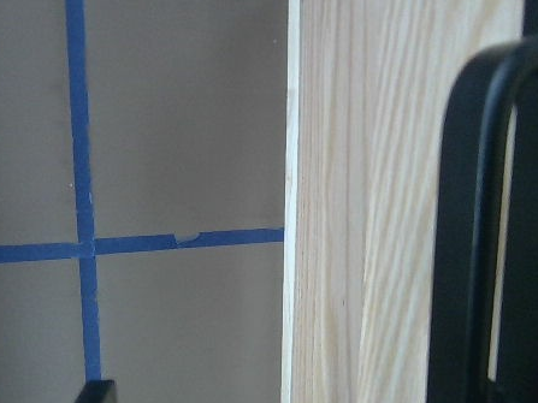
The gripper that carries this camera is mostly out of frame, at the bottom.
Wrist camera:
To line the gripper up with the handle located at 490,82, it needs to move 4.1 cm right.
